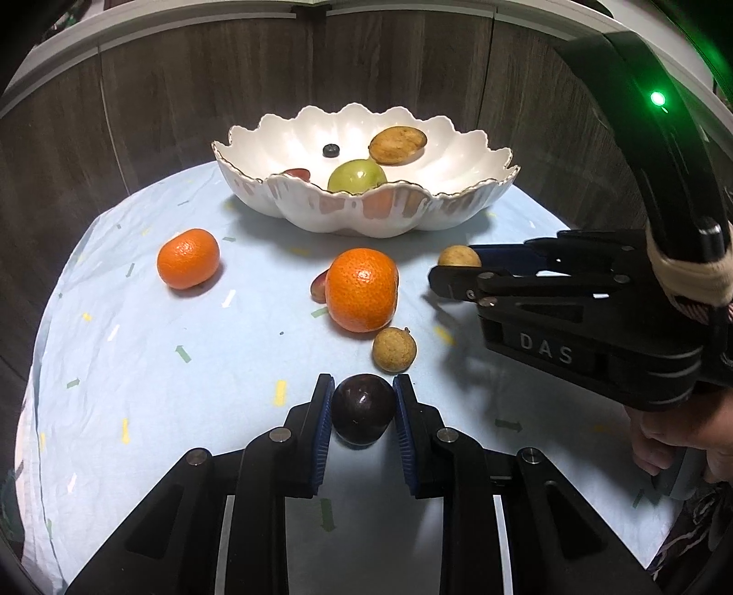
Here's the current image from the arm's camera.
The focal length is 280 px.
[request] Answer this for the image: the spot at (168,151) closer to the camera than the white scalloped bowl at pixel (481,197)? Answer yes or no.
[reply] No
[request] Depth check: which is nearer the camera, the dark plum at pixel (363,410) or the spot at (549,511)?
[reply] The spot at (549,511)
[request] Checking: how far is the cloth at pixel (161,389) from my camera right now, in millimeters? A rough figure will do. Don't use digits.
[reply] One hundred twenty-three millimetres
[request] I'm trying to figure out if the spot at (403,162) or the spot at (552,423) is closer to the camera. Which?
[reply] The spot at (552,423)
